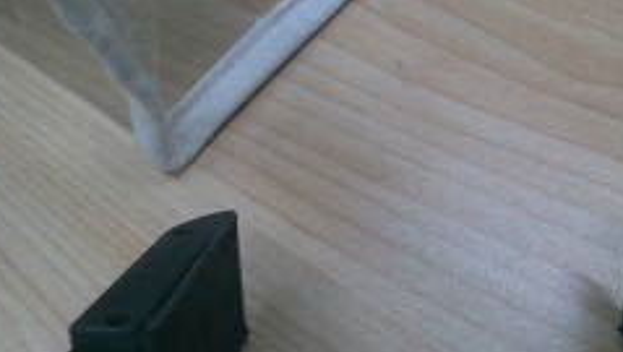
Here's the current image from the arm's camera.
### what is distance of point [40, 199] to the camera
The range from the camera to point [40, 199] is 5.0in.

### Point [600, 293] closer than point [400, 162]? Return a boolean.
true

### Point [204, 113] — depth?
Relative to the camera, point [204, 113] sits at a depth of 5.3in.

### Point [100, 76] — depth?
The camera sees point [100, 76] at a depth of 5.7in.

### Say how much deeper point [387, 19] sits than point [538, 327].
The extra depth of point [387, 19] over point [538, 327] is 1.8in.

